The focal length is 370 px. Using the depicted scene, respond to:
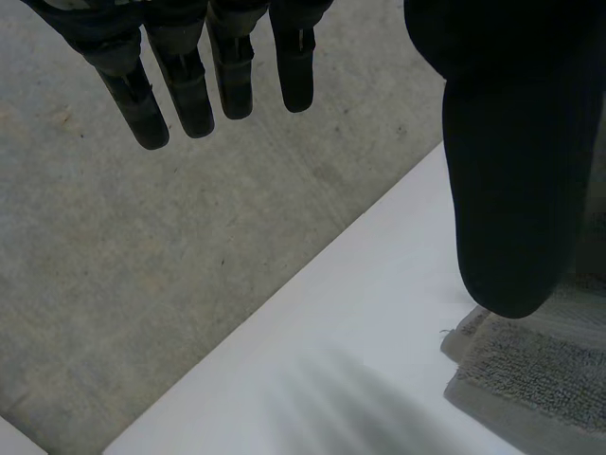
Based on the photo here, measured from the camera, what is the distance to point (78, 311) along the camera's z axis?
1.764 ft

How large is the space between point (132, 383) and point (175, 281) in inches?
6.65

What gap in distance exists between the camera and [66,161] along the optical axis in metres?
0.524

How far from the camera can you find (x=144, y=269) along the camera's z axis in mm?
568

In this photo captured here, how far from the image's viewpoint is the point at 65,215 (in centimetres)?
52.6

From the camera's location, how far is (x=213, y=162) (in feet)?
1.966

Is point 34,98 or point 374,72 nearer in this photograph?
point 34,98

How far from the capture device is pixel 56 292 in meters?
0.527

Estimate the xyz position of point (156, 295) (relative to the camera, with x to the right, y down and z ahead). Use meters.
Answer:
(-0.229, 0.101, 0.576)

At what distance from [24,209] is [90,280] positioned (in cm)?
12.9

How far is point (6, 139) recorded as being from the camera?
0.497m

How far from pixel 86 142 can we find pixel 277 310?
375 millimetres

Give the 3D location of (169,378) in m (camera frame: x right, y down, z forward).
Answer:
(-0.214, 0.235, 0.587)

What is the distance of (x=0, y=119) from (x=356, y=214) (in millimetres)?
557

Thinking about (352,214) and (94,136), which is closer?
(94,136)

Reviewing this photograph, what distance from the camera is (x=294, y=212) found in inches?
25.74

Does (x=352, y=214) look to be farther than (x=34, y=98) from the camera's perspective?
Yes

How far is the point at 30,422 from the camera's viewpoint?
52.3cm

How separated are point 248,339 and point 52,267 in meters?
0.298

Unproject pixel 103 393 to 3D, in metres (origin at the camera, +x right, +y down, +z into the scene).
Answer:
(-0.302, 0.246, 0.555)

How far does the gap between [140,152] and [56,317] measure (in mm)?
267
